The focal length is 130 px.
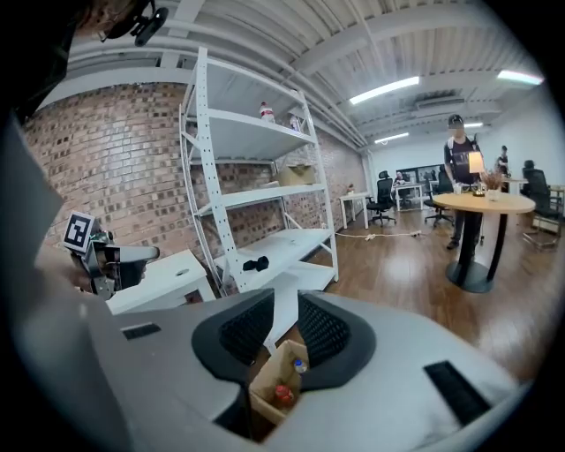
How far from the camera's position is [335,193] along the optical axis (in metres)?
2.85

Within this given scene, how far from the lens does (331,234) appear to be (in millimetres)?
1221

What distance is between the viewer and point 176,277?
1.511 ft

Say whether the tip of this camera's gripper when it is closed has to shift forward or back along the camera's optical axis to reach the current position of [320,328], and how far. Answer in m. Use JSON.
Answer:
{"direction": "back", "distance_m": 0.031}

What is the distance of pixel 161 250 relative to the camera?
77.9cm

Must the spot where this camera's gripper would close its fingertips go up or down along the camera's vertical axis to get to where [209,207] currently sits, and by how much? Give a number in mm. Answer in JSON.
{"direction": "up", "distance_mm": 126}

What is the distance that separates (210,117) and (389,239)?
2.72m

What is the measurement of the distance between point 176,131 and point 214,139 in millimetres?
564

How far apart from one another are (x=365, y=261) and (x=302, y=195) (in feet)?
4.22

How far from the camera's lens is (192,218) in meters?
0.95

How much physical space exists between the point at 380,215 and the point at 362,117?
9.581 ft

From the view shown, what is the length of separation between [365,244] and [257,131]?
2.20 meters

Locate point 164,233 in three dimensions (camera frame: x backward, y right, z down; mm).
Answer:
(-801, -878, 76)

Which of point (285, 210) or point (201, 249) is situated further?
point (285, 210)

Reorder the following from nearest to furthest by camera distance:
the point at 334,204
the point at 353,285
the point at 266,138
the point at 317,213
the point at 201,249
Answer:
the point at 266,138
the point at 201,249
the point at 353,285
the point at 317,213
the point at 334,204

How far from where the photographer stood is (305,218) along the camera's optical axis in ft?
6.49

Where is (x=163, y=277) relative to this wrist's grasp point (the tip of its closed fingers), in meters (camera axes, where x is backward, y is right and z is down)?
(-0.369, -0.549, 0.202)

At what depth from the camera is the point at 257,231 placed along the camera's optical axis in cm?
138.2

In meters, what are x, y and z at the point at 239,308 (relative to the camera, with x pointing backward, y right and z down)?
(-0.074, -0.027, 0.054)

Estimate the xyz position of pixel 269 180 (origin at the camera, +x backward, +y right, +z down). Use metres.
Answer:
(-1.530, -0.154, -0.506)

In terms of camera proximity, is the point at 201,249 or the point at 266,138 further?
the point at 201,249

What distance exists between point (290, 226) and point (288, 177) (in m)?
0.87

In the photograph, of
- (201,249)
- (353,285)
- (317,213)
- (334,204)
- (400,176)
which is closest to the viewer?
(201,249)

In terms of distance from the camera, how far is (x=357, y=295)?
1063mm

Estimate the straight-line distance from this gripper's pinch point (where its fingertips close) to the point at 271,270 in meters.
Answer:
0.62

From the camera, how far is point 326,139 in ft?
9.19

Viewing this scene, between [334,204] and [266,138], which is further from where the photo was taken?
[334,204]
